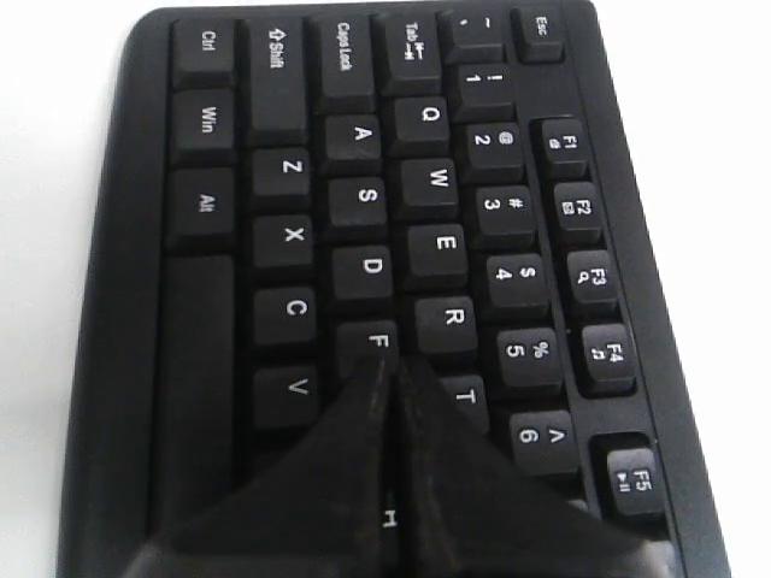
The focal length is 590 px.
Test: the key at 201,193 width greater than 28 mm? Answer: no
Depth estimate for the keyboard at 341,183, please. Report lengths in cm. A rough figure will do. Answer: About 15 cm.
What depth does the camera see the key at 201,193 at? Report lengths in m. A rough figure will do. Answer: Looks like 0.15 m.
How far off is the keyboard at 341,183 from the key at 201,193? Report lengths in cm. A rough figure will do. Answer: Somewhere around 4 cm.
